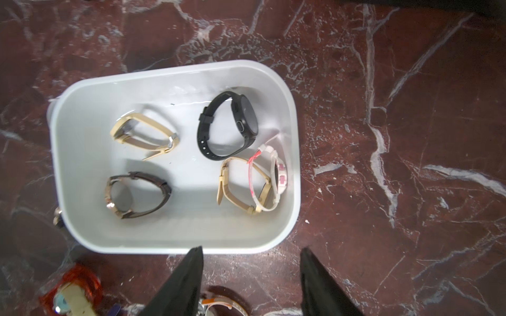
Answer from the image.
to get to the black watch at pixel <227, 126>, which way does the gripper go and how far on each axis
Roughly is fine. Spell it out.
Three centimetres to the left; two centimetres up; fifteen centimetres forward.
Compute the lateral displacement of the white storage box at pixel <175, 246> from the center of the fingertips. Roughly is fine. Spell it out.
Seven centimetres to the left.
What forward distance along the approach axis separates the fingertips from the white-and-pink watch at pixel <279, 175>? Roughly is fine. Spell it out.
Nine centimetres.
